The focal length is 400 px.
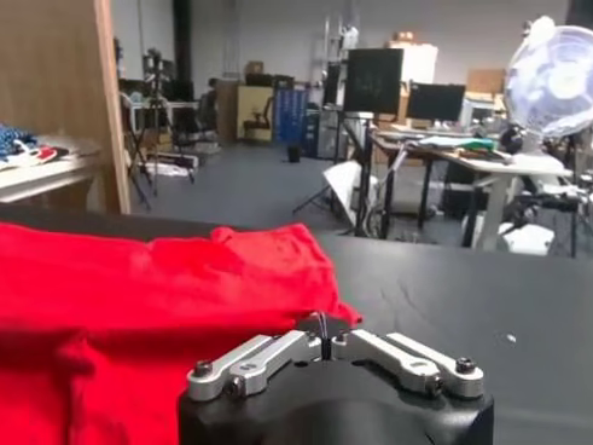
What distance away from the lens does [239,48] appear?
675.9cm

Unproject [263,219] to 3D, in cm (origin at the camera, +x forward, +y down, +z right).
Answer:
(321.7, -2.3, -26.1)

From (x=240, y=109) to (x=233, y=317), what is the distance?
699.2 centimetres

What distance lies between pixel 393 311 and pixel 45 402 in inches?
11.93

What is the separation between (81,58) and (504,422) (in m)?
1.56

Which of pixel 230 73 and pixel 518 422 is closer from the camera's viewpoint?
pixel 518 422

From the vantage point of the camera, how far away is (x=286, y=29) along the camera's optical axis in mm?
6665

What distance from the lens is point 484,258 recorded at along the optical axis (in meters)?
0.55

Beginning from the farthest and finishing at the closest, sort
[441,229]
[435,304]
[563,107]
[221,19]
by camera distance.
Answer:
[221,19] > [441,229] > [563,107] > [435,304]

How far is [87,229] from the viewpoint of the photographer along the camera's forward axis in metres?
0.58

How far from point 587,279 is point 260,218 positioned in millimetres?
2831

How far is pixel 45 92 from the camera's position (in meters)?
1.39

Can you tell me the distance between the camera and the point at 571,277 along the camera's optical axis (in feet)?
1.64

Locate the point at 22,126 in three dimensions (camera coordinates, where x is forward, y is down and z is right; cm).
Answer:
(141.4, -33.9, -96.8)

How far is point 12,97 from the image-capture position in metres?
1.38

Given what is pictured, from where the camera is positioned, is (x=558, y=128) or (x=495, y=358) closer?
(x=495, y=358)

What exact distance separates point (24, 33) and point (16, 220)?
3.471 ft

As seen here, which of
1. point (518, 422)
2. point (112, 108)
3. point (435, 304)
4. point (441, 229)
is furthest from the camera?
point (441, 229)

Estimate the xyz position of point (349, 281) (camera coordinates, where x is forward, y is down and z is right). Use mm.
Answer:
(462, 68, 62)

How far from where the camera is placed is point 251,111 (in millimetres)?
6940

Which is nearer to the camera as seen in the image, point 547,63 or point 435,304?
point 435,304

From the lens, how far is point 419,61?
18.562 feet

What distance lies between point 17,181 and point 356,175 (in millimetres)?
2742
